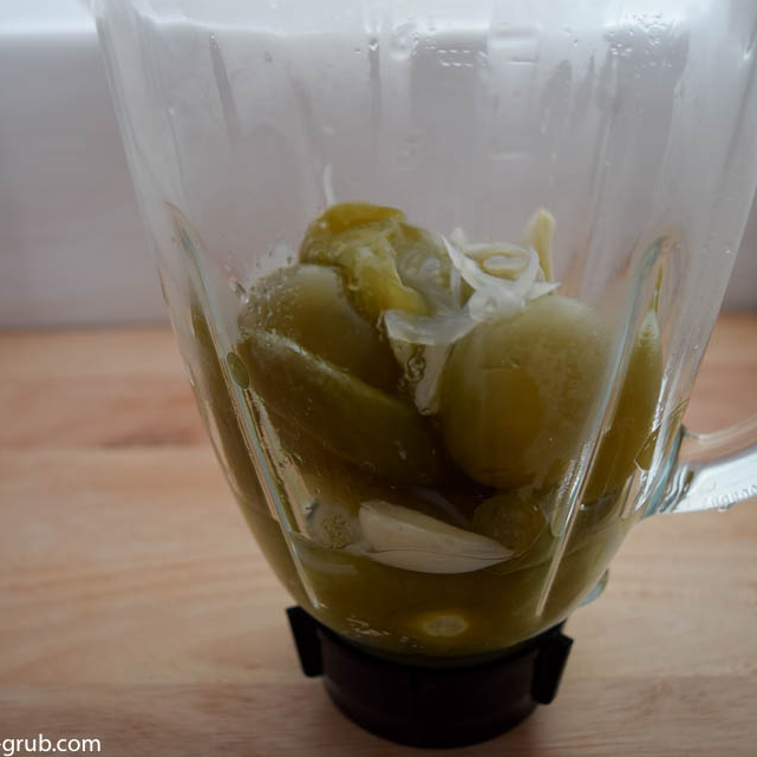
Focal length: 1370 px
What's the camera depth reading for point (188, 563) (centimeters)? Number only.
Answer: 49.8
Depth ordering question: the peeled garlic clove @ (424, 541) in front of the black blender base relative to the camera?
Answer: yes
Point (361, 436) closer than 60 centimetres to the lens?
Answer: yes
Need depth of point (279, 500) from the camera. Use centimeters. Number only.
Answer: 36.7
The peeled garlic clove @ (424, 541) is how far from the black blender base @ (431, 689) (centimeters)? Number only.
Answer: 7.8
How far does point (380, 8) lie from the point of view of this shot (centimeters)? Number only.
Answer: 32.7
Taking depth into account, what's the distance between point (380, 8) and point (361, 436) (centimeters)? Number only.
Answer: 10.2
